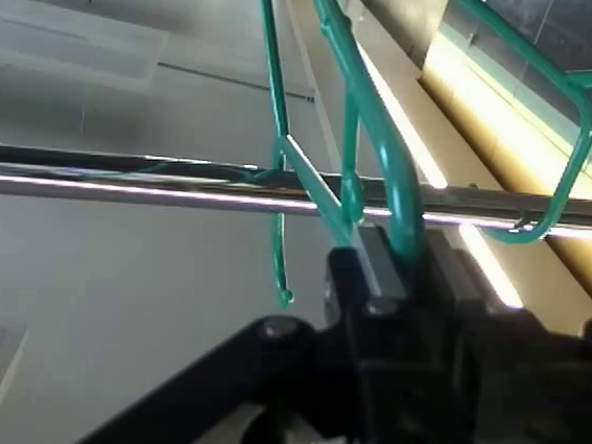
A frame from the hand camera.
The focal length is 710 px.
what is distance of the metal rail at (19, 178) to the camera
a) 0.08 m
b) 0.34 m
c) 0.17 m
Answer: b
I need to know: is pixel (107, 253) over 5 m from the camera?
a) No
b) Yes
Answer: a
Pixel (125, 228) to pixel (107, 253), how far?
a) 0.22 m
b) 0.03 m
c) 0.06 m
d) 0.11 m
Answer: a
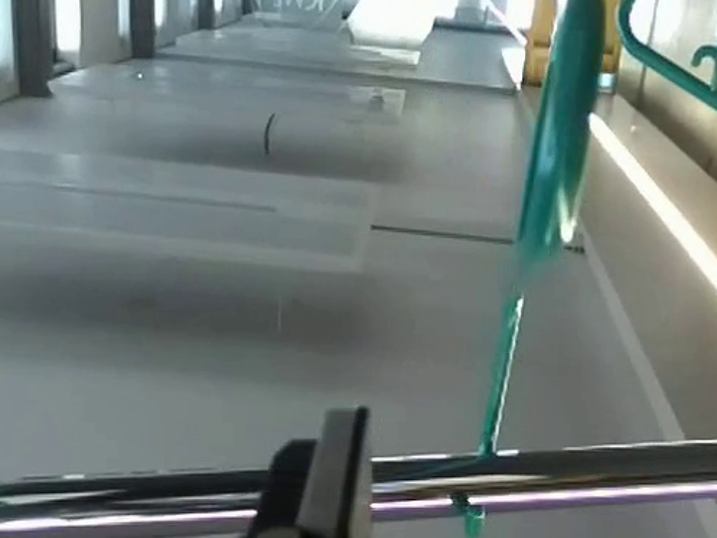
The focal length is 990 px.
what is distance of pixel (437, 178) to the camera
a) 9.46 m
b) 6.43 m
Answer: b
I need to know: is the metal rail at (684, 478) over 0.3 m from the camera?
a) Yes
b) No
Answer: a
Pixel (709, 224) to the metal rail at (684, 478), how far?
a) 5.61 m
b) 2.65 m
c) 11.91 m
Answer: a
